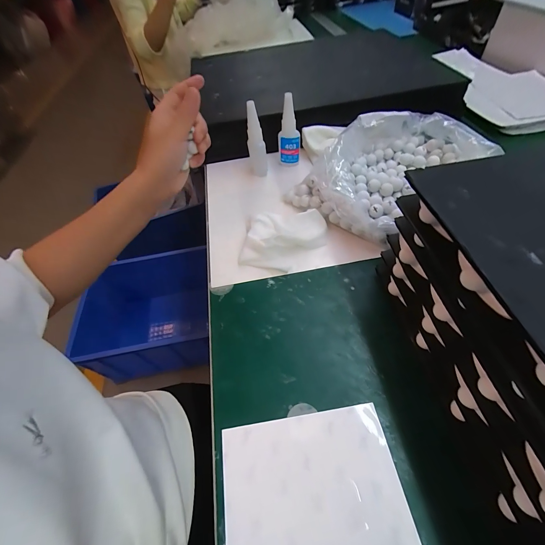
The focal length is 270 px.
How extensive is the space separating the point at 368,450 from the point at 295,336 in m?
0.114

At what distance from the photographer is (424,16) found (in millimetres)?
823

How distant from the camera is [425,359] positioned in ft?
0.823

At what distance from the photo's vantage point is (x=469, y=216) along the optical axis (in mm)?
182

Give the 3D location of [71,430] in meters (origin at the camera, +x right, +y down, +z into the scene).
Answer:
(-0.169, 0.133, 0.226)

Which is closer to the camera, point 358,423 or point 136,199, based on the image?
point 358,423

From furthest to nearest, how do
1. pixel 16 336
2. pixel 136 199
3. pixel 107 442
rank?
pixel 136 199 > pixel 107 442 > pixel 16 336

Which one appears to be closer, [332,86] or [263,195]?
[263,195]

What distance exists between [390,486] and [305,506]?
2.61 inches

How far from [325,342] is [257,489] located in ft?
0.444

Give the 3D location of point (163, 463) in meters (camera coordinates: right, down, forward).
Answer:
(-0.137, 0.240, 0.338)

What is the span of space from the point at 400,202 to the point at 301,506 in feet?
0.856

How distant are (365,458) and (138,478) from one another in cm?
22.6

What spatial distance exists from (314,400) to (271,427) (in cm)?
4.4

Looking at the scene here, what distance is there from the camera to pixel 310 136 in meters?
0.468

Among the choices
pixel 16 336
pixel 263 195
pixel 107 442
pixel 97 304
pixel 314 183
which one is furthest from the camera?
pixel 97 304

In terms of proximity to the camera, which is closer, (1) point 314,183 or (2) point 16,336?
(2) point 16,336

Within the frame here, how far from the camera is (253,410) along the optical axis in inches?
9.59

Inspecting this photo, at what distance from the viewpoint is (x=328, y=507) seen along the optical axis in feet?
0.666

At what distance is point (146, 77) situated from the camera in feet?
3.368

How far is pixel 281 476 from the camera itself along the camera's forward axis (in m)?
0.216

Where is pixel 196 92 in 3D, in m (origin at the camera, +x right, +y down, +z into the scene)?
(-0.083, -0.196, 0.292)

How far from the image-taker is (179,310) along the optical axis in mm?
1268
